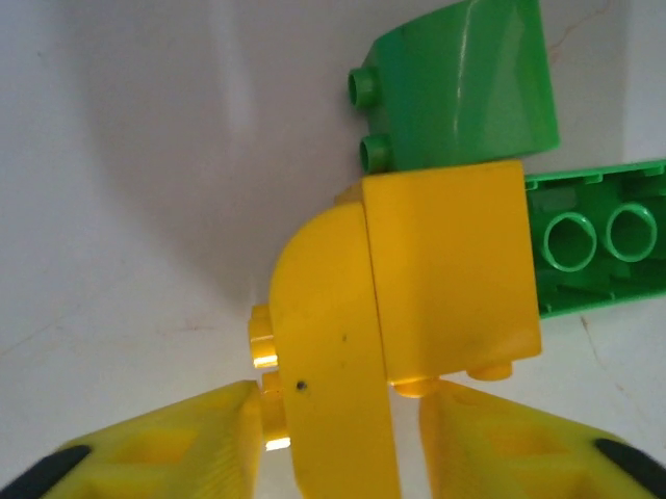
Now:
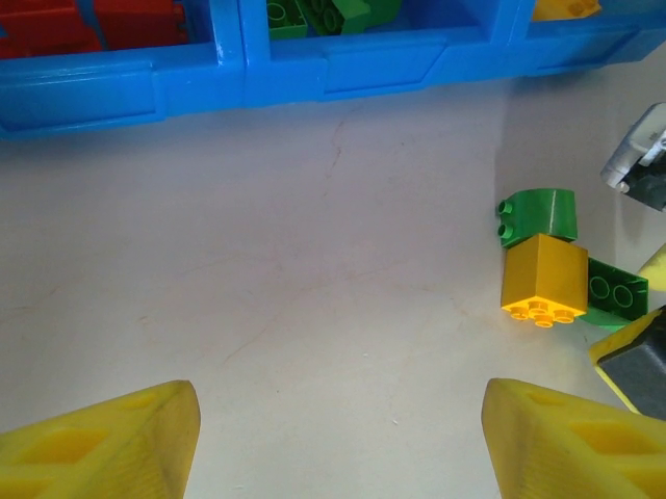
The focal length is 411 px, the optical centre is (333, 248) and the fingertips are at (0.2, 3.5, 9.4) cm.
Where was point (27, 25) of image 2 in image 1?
out of view
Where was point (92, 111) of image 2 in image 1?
out of view
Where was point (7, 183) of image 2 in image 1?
out of view
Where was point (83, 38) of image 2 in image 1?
out of view
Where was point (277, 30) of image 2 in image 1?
out of view
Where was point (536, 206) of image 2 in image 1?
[426, 69]
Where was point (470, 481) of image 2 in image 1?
out of view
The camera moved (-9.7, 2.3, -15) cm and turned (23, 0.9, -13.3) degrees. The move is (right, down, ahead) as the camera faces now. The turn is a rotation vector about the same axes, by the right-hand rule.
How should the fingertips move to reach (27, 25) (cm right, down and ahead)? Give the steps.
Same point in image 1: out of view, so can't triangulate
Depth ≈ 18.3 cm
Right of the camera ≈ -13.8 cm
Down from the camera ≈ -10.1 cm
Offset = (right, down, depth) - fingertips = (-13.8, -10.1, 18.3) - (0.2, 3.5, 9.4) = (-14.0, -13.6, 8.9) cm
Between the fingers? no
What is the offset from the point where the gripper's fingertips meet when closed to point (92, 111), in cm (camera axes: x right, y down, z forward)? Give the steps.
Same point in image 1: out of view, so can't triangulate
Depth ≈ 18.7 cm
Right of the camera ≈ -11.1 cm
Down from the camera ≈ -6.3 cm
Offset = (right, down, depth) - fingertips = (-11.1, -6.3, 18.7) - (0.2, 3.5, 9.4) = (-11.3, -9.8, 9.3) cm
Between the fingers? no
